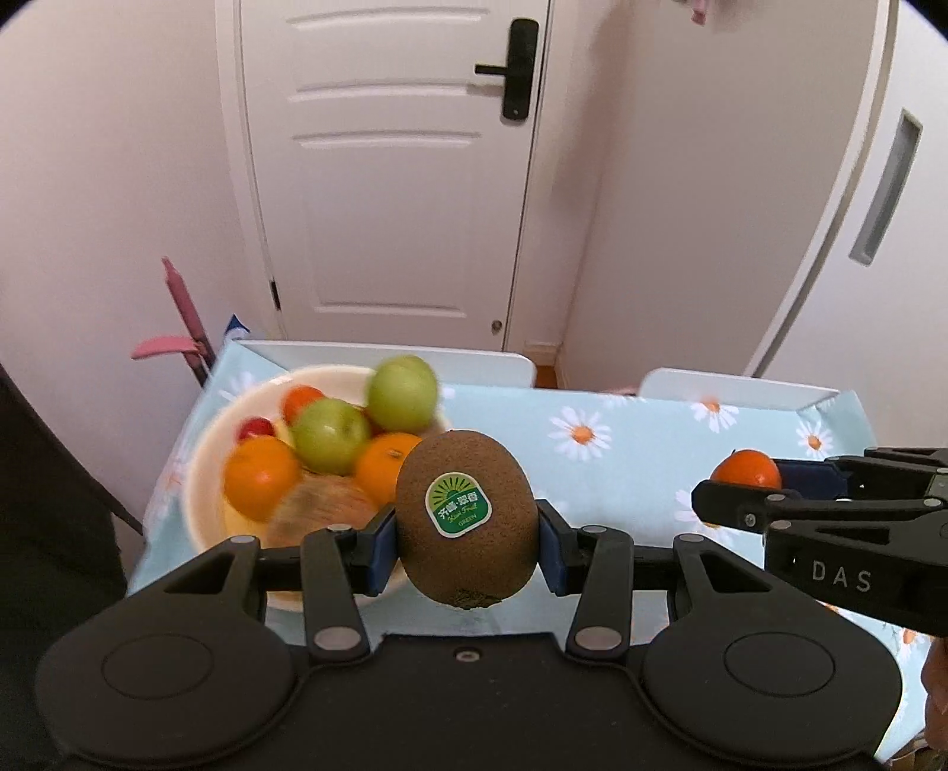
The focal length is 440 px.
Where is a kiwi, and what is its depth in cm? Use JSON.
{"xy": [466, 509], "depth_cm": 12.7}
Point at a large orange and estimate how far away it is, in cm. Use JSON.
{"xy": [261, 470], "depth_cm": 26.6}
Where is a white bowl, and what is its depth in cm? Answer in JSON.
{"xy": [208, 523], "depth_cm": 26.5}
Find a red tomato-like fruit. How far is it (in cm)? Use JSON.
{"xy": [748, 467], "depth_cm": 16.0}
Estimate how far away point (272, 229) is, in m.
1.16
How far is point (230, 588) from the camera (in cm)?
7.2
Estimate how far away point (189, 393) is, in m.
0.98
